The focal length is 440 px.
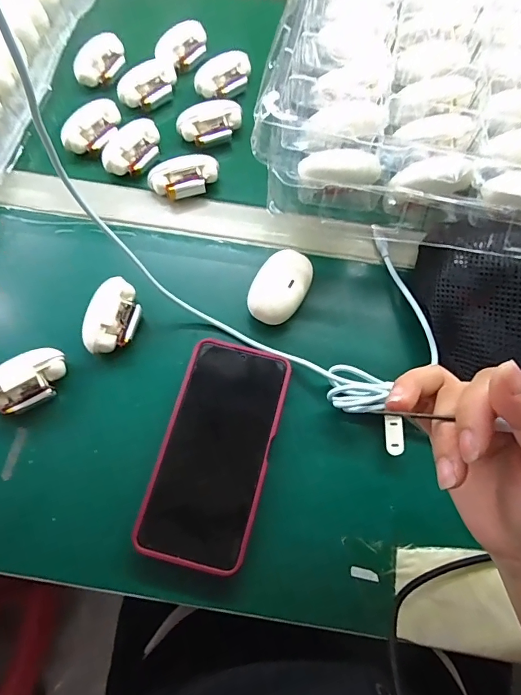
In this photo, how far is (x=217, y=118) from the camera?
1.444ft

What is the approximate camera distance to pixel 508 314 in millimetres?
317

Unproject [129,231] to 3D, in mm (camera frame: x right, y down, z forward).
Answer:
(-121, -106, 409)

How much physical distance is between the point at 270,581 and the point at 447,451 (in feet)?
0.566

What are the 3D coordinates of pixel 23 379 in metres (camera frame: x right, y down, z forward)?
(-0.179, 0.025, 0.333)

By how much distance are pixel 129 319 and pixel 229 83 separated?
0.282 metres

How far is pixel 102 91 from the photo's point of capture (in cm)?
48.3

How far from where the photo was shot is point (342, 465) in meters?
0.334

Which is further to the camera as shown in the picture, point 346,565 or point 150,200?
point 150,200

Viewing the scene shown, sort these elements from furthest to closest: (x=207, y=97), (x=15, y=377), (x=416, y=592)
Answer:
(x=207, y=97), (x=15, y=377), (x=416, y=592)

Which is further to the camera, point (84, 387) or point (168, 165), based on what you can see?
point (168, 165)

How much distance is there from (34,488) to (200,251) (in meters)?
0.237

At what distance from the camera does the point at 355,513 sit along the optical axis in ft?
1.059

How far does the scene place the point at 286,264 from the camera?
369mm

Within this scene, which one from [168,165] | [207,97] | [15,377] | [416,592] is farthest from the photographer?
[207,97]

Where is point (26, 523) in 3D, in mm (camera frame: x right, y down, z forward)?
(-170, 129, 315)

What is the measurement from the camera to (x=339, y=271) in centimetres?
40.9

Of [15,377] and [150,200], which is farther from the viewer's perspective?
[150,200]

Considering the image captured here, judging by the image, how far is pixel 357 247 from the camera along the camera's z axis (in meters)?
0.410

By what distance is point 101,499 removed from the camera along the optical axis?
325 mm

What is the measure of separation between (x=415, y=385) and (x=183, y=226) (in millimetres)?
281

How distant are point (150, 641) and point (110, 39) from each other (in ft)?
1.996

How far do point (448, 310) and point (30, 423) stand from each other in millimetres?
341
